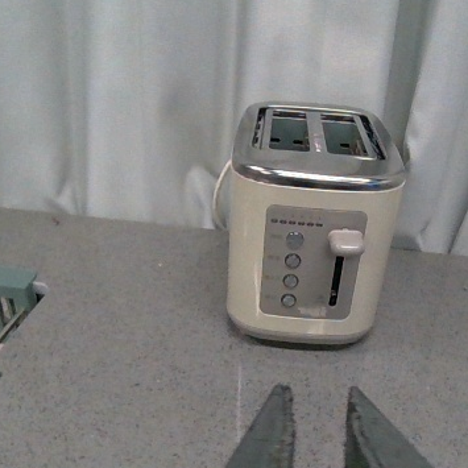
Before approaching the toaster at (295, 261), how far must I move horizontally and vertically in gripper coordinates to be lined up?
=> right: 2.0 centimetres, then down: 12.9 centimetres
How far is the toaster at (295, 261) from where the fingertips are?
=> 36.1 centimetres
